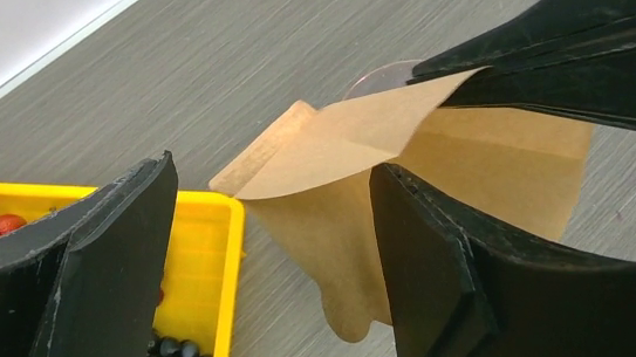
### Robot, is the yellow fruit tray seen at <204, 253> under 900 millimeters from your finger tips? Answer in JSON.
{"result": true}

